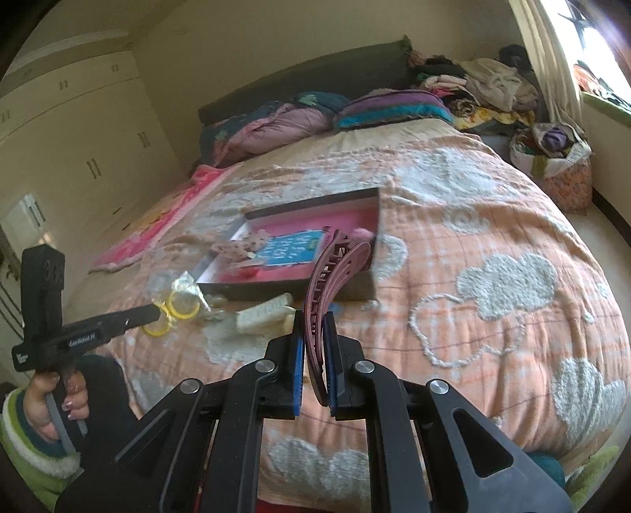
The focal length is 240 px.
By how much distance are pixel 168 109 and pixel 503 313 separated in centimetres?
333.1

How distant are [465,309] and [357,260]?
16.0 centimetres

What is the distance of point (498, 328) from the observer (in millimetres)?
185

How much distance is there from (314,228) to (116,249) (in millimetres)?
1109

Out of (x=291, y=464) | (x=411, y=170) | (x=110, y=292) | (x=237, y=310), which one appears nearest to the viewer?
(x=291, y=464)

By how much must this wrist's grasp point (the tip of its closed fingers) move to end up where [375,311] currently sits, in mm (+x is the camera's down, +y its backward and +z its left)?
(22, -130, -67)

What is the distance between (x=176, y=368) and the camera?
0.280 m

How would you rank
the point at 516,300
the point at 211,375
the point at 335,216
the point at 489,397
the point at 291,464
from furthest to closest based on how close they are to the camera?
the point at 335,216, the point at 211,375, the point at 516,300, the point at 291,464, the point at 489,397

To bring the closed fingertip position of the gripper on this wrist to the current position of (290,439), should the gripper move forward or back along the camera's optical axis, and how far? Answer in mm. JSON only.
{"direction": "forward", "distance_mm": 54}

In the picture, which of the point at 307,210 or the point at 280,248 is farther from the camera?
the point at 307,210

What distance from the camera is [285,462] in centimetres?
17.3

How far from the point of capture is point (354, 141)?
3.036 ft

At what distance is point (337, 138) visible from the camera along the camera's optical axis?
105.7 cm

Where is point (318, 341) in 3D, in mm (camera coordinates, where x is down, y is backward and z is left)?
(35, -100, -2)

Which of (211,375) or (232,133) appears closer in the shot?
(211,375)

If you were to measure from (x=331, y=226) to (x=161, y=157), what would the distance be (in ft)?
9.669

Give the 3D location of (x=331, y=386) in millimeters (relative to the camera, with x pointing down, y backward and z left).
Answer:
(43, -73, -6)

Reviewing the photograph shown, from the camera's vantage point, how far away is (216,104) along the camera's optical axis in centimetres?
198.0

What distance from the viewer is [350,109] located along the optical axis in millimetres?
1113

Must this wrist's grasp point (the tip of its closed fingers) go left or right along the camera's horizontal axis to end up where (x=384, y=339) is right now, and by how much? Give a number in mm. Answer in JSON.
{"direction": "right", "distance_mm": 70}

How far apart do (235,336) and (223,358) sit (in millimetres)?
37

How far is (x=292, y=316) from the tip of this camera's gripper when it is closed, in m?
0.140

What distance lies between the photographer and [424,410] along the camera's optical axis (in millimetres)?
60

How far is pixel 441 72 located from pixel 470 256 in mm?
1710

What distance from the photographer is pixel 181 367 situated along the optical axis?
279 mm

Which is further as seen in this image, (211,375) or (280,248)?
(280,248)

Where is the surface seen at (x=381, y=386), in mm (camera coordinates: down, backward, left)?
(41, -67, -21)
